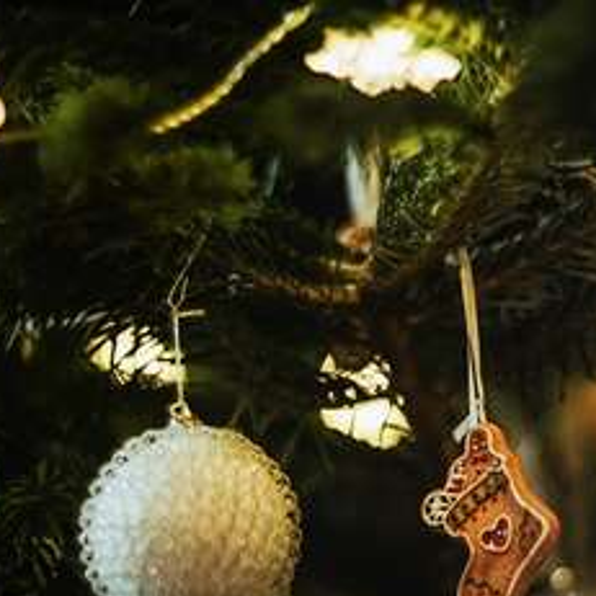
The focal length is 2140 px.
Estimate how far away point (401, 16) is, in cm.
68.8
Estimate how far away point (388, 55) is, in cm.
71.9
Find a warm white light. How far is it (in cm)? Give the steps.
Location: (383, 60)
Opposite edges: (308, 55), (460, 68)
Span in pixels = √((460 − 308)² + (68 − 55)²) = 153 px
True span ≈ 5.1 cm
Distance from the camera = focal length × true span ÷ span in pixels = 2140 × 5.1 ÷ 153 = 71.3 cm
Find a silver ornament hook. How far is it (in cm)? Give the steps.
Location: (179, 334)
Opposite edges: (179, 421), (202, 233)
Span in pixels = √((202 − 179)² + (421 − 233)²) = 189 px
True span ≈ 7.0 cm
Distance from the camera = focal length × true span ÷ span in pixels = 2140 × 7.0 ÷ 189 = 79.3 cm
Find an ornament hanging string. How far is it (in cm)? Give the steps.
Location: (470, 347)
Opposite edges: (465, 248), (473, 427)
Span in pixels = √((473 − 465)² + (427 − 248)²) = 179 px
True span ≈ 6.6 cm
Distance from the camera = focal length × true span ÷ span in pixels = 2140 × 6.6 ÷ 179 = 78.9 cm
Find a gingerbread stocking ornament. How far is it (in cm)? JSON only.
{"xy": [491, 501], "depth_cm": 78.2}
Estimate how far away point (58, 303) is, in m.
0.785
